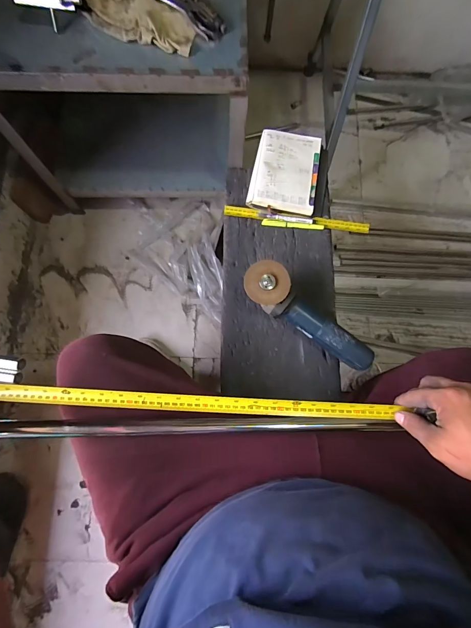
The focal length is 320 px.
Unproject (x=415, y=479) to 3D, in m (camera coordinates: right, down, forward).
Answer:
(0.259, 0.238, 0.455)

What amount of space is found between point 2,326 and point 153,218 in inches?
23.82

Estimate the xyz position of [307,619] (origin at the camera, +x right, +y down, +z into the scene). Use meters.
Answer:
(0.055, 0.231, 0.240)

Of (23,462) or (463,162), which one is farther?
(463,162)

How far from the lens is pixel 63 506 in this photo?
95.2cm

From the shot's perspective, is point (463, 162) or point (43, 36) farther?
point (463, 162)

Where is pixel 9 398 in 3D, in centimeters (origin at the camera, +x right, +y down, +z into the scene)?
(-29.8, 11.2, 42.3)

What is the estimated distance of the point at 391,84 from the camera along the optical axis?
128.8cm

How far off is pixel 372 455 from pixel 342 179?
1.060 meters

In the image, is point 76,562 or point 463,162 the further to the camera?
point 463,162

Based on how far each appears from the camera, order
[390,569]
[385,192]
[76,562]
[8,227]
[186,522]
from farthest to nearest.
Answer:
[385,192] > [8,227] > [76,562] > [186,522] > [390,569]

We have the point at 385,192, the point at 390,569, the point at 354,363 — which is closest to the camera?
the point at 390,569

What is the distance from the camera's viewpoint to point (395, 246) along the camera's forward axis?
45.85 inches

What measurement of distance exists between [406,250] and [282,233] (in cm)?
66.7

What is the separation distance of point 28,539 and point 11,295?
0.739 meters

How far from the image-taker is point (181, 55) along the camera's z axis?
65.3 cm

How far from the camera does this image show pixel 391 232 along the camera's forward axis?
117.2 centimetres

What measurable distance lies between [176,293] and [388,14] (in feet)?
4.282

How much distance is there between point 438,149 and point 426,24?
43.7 cm

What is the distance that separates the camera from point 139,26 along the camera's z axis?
643 mm

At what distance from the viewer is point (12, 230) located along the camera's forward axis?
1.043 meters

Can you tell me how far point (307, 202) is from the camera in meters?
0.730

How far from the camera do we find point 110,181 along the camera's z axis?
108.3 cm
